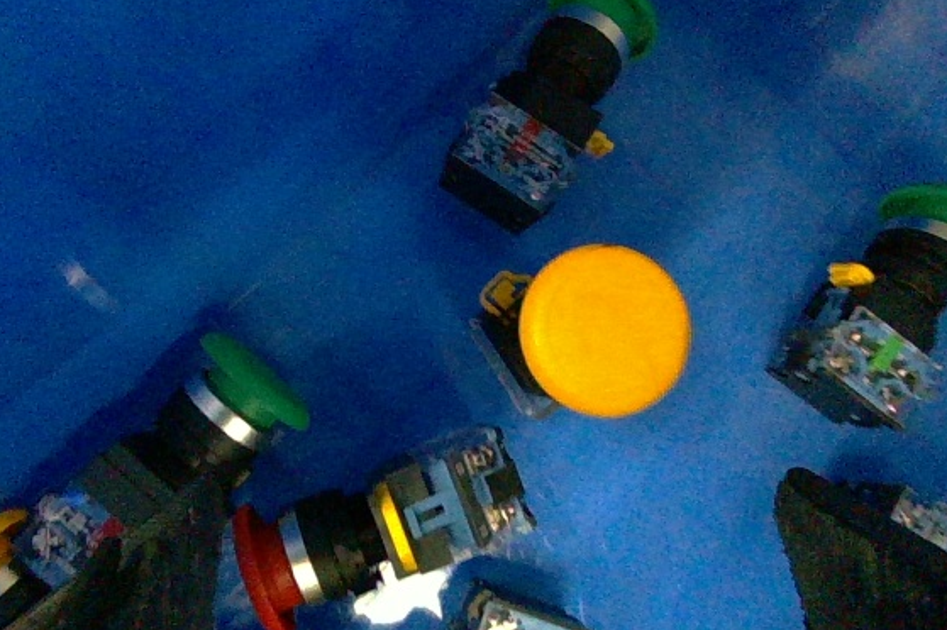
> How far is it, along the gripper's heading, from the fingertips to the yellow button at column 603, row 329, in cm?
About 4.9 cm along the axis.
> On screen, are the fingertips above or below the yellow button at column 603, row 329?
In the camera image, the fingertips are below the yellow button at column 603, row 329.
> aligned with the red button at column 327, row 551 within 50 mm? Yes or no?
no
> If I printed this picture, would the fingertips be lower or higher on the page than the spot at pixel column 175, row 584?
In the picture, the fingertips appear higher than the spot at pixel column 175, row 584.
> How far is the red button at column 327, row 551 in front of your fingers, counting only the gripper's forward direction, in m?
The red button at column 327, row 551: 0.047 m.
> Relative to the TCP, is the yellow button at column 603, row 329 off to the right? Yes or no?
yes
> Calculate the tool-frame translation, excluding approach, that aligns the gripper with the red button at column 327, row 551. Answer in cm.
The gripper should go 3.5 cm to the left and 6.3 cm down.
